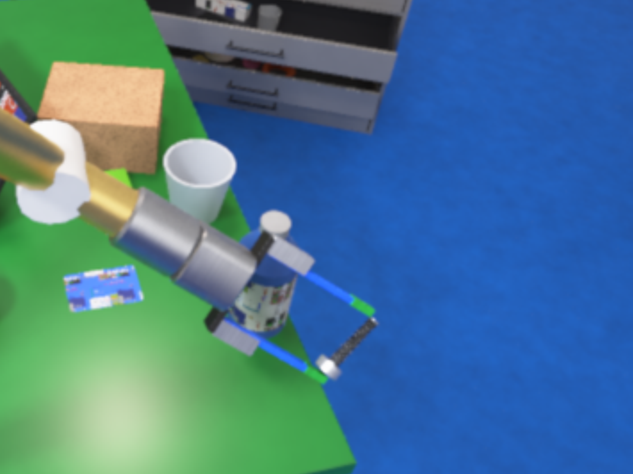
Compute the norm of the vector from the cup @ [198, 170] to the box @ [109, 113]. A rough figure will do.

The distance is about 14 centimeters.

What's the distance to the box @ [109, 113] from the camera position? A rough figure will do.

It's roughly 98 centimeters from the lens.

For this image, determine the depth of the card @ [102, 289]. A rough figure will do.

That's 89 centimeters.

Of the cup @ [198, 170] and the bottle @ [266, 284], which one is farther from the camera?

The cup.

Which of pixel [9, 164] and pixel [32, 82] is at the greater distance from the camera?

Farther: pixel [32, 82]

Compute the norm of the vector from the card @ [102, 289] to the bottle @ [266, 284]. A rough figure will do.

Straight line: 21 centimeters.

Which object lies further away from the lens, pixel [491, 453] or pixel [189, 159]?

My answer is pixel [491, 453].

How much further from the lens than pixel [31, 70] is pixel [510, 293]? A rough figure will do.

About 112 centimeters further away.

